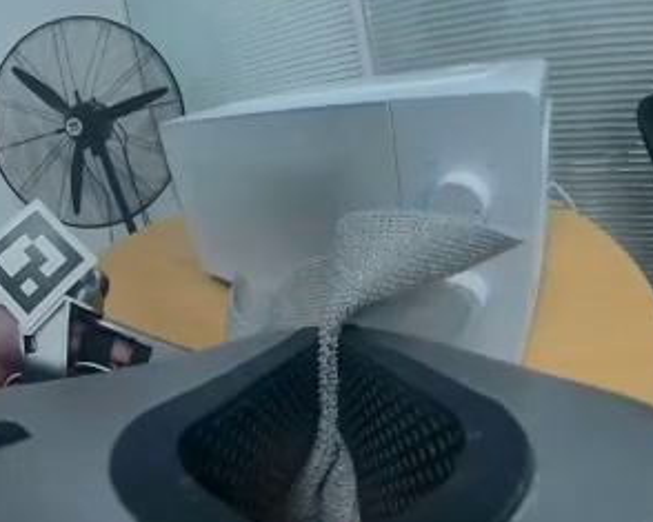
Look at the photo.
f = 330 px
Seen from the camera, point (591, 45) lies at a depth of 52 cm.
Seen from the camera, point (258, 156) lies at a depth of 31 cm.
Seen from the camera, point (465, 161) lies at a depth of 19 cm.
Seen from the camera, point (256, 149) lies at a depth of 31 cm.
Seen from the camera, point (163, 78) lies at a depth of 97 cm.
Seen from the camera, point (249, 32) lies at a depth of 89 cm.
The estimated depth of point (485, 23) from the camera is 60 cm.
